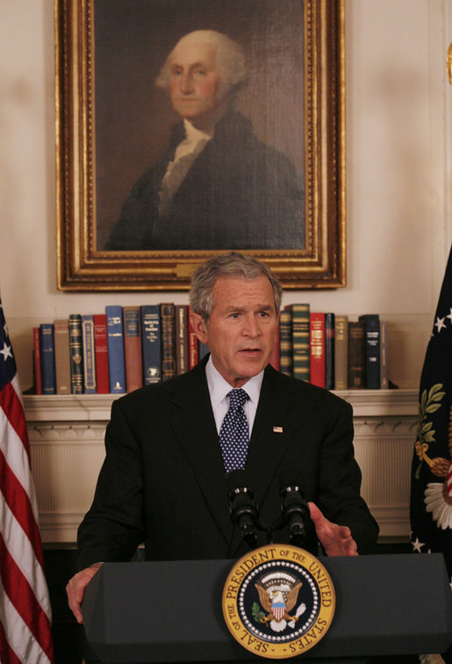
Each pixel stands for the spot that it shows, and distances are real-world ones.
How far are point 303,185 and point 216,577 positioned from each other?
4.80 m

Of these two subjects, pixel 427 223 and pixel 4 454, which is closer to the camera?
pixel 4 454

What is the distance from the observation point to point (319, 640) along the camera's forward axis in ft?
8.39

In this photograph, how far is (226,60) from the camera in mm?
7211

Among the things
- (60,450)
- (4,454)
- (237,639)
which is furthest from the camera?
(60,450)

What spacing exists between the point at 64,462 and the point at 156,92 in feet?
6.38

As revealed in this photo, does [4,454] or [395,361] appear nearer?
[4,454]

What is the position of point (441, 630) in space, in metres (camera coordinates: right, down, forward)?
(0.41, 0.57, 2.68)

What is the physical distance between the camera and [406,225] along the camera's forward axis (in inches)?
292

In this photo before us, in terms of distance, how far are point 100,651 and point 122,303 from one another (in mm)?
4709

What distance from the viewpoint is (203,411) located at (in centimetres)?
464

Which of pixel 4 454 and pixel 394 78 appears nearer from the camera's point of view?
pixel 4 454

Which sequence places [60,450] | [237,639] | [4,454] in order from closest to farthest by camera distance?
[237,639] < [4,454] < [60,450]

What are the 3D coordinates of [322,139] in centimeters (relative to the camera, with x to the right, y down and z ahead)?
(50, -99, 725)

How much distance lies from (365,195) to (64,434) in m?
2.01

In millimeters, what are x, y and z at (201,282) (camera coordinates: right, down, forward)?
(-84, -168, 4820)

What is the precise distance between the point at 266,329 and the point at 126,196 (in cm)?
277

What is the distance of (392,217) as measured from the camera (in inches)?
292

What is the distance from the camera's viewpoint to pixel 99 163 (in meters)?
7.21

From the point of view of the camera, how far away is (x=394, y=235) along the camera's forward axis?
742 cm

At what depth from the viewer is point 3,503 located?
592 cm

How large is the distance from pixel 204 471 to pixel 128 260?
9.64 feet

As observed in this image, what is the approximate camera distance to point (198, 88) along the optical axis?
7.23 m
